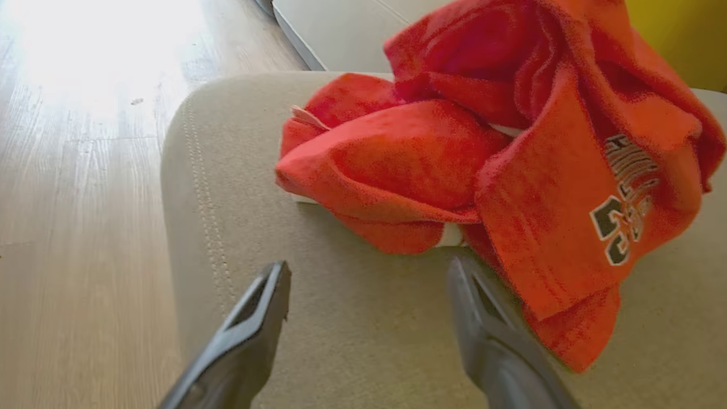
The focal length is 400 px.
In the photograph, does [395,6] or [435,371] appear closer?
[435,371]

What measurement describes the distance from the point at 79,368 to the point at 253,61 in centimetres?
105.7

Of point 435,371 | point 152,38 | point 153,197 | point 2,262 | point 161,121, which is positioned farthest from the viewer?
point 152,38

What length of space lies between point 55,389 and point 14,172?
504 mm

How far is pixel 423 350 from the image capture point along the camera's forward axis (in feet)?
0.61

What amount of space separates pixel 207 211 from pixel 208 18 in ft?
5.24

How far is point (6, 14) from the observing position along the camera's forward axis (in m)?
1.33

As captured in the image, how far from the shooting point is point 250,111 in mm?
350

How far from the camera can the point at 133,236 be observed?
0.69 metres

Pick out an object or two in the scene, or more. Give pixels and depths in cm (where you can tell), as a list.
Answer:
- red clothing (513, 134)
- grey seat (350, 368): 17.9 cm

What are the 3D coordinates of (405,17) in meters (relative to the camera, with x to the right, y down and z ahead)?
(0.076, -0.341, 0.726)

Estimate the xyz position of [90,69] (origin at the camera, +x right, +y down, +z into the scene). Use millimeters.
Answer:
(-775, -384, 1121)

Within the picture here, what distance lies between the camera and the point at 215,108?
0.36 metres

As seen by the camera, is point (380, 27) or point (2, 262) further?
point (380, 27)

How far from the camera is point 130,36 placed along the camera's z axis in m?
1.33

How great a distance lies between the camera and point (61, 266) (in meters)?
0.62

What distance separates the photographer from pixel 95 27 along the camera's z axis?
1.35 meters

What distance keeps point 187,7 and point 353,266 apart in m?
1.79
